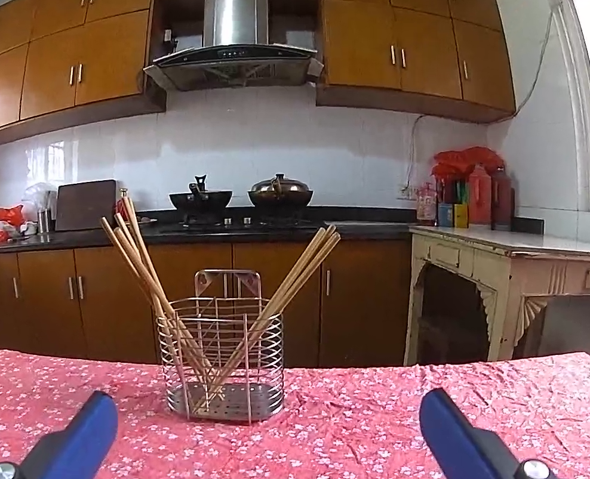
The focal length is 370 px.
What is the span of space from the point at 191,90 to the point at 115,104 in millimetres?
469

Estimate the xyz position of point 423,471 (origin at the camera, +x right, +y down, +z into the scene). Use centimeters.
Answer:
(13.4, 22.5, 29.6)

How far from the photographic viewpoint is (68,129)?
6.520 feet

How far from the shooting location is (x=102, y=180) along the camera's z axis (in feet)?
6.493

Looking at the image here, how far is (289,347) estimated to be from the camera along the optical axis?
5.245 ft

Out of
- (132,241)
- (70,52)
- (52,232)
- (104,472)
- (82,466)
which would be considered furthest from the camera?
(52,232)

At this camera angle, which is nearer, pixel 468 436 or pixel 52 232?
pixel 468 436

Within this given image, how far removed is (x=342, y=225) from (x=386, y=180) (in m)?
0.486

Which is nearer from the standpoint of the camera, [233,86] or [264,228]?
[264,228]

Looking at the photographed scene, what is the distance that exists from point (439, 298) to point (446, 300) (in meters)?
0.050

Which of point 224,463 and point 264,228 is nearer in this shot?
point 224,463

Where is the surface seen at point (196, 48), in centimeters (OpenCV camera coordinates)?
(-44.6, -93.5, 155.3)

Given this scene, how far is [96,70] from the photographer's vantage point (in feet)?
5.286

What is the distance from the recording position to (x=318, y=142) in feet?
6.857

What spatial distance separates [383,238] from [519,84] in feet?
4.257

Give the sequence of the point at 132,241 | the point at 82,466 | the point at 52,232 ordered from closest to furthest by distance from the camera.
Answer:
the point at 82,466
the point at 132,241
the point at 52,232

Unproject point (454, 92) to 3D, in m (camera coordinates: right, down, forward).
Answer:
(0.856, -0.812, 1.735)

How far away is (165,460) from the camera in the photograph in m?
0.306

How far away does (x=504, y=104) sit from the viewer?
1757 millimetres

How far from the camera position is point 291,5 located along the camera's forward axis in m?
1.873

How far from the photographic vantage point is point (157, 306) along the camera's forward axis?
395mm

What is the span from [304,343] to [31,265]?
4.594ft

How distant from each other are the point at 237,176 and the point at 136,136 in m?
0.676
